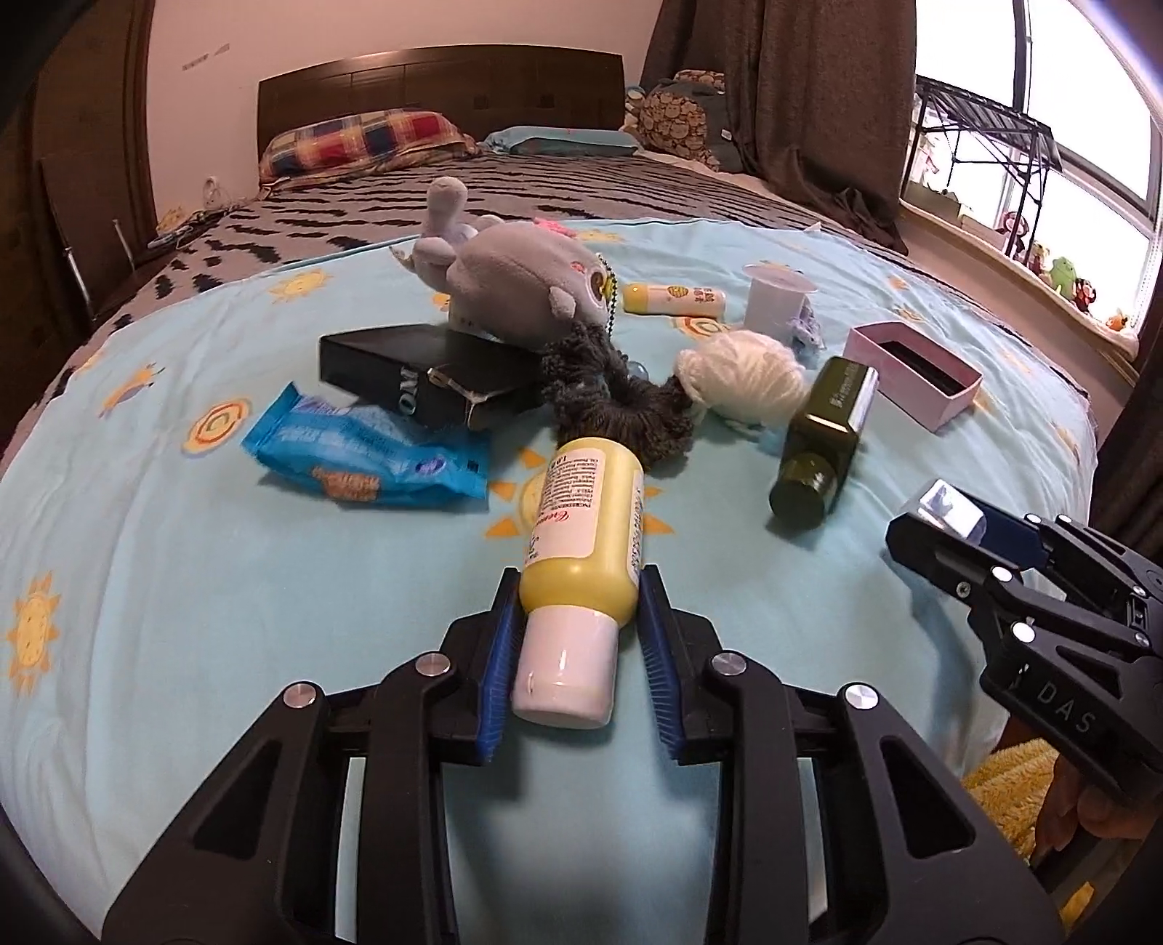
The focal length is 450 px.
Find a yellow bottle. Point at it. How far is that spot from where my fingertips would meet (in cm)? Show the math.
Where the fingertips would meet: at (581, 585), depth ~ 13.1 cm
Yellow bottle: at (583, 559), depth ~ 10.1 cm
Ahead = object depth - fingertip depth = 10.1 - 13.1 = -3.0 cm
Right of the fingertips ~ 0.1 cm
Down from the fingertips ~ -1.4 cm
Total distance = sqrt(ahead**2 + right**2 + down**2) = sqrt((-3.0)**2 + 0.1**2 + (-1.4)**2) = 3.3 cm
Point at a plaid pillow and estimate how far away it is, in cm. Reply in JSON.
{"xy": [369, 142], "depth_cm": 94.8}
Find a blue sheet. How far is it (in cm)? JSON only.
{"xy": [211, 552], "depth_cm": 12.2}
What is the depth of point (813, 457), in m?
0.136
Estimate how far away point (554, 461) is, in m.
0.134
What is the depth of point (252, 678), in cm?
9.5
